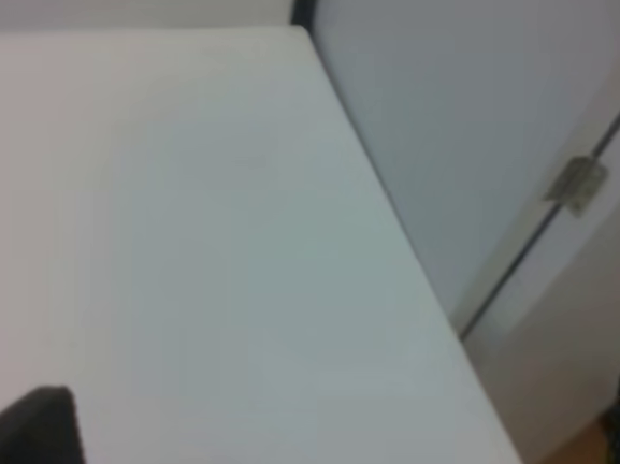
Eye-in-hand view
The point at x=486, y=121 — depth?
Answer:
Somewhere near 495 mm.
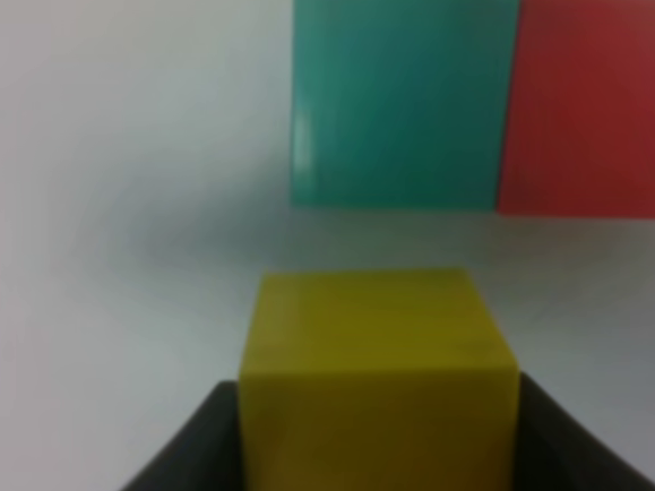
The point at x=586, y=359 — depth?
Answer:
Somewhere near 182 mm.
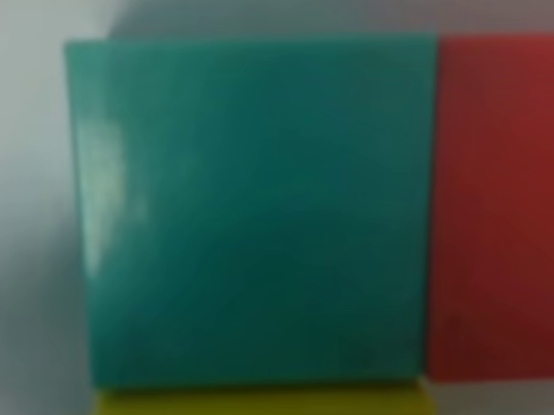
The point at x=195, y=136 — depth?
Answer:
Somewhere near 100 mm.
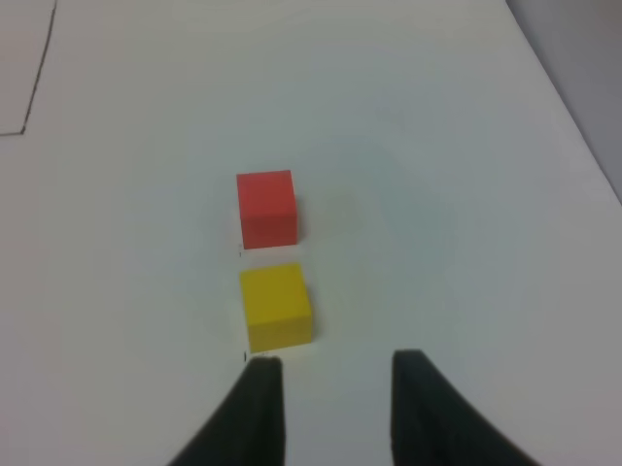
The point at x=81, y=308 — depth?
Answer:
Somewhere near 401 mm.
